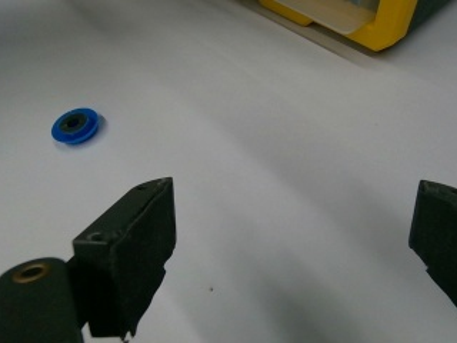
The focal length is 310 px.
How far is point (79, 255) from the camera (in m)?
0.066
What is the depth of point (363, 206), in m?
0.161
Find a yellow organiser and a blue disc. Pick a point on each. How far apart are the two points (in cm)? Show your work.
Yellow organiser: pixel (374, 22), depth: about 20.6 cm
Blue disc: pixel (76, 125), depth: about 19.9 cm
Difference in the image plane: about 20.7 cm
Depth difference = 20.6 - 19.9 = 0.7 cm
Distance = sqrt(difference in the image plane^2 + depth difference^2) = sqrt(20.7^2 + 0.7^2) = 20.7 cm
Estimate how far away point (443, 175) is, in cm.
16.8
